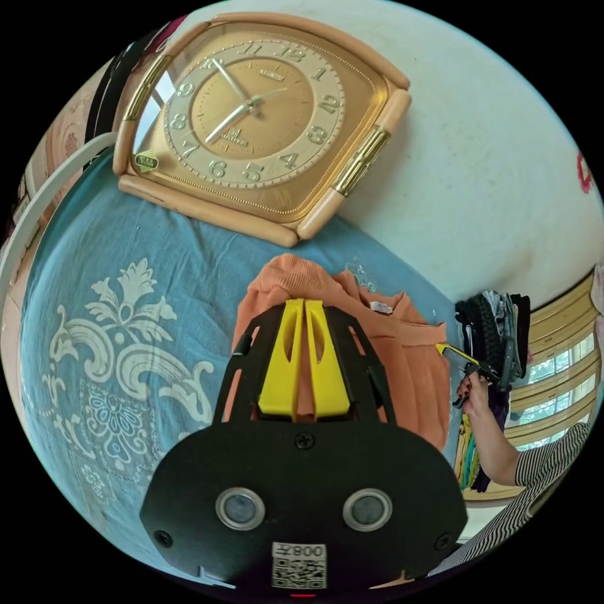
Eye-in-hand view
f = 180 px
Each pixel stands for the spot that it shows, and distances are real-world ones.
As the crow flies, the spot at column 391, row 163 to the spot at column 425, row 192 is 18 centimetres.
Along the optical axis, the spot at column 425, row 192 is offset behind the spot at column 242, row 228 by 8 centimetres.
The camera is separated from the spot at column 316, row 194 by 35 centimetres.
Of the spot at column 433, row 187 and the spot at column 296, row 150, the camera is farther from the spot at column 433, row 187.
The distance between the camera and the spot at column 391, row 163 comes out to 39 centimetres.
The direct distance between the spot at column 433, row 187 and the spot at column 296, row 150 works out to 49 centimetres.
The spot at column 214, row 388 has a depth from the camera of 25 centimetres.
